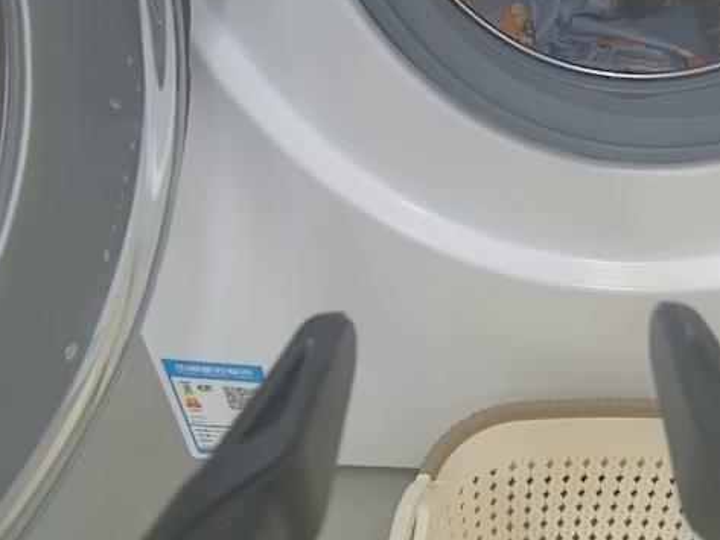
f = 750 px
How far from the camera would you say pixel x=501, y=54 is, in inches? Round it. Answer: I'd estimate 15 inches.
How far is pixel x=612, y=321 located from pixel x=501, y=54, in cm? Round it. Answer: I get 17 centimetres.
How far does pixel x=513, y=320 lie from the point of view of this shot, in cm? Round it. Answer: About 43 centimetres.
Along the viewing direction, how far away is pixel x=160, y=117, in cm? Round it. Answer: Around 19 centimetres.
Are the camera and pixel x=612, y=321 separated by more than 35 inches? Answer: no
